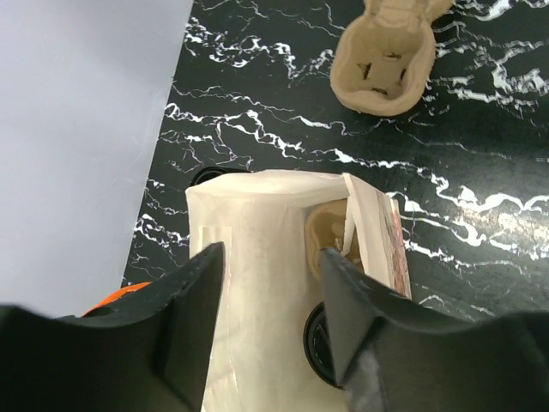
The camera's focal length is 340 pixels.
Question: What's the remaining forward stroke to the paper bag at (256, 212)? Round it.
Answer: 11 centimeters

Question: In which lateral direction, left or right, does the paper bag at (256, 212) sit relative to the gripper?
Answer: left

